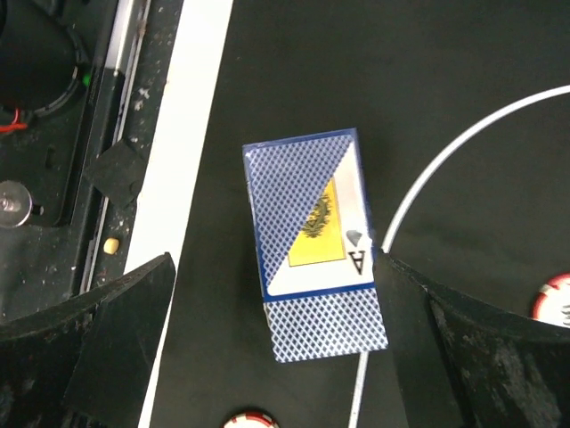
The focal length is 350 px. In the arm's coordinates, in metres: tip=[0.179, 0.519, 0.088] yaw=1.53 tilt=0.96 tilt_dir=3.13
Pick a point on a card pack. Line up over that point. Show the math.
Card pack: at (313, 245)
Going straight down, the gripper lands at: (279, 258)
Offset right in the picture: about 0.019 m
Offset up in the picture: about 0.007 m
Picture right, in the arm's axes = (cos(yaw), sin(yaw)) = (cos(1.53), sin(1.53)) = (0.041, 0.999)
Picture up, in the arm's axes = (-sin(yaw), cos(yaw)) = (-0.999, 0.041)
Move = offset right * picture right + offset up * picture up = 0.019 * (0.041, 0.999) + 0.007 * (-0.999, 0.041) = (-0.006, 0.019) m
New position = tip + move = (0.179, 0.519) + (-0.006, 0.019) = (0.173, 0.538) m
Length of the move = sqrt((-0.006)^2 + 0.019^2) = 0.01992 m
Lined up before moving (within 0.02 m)? 0.01992 < 0.02, so yes
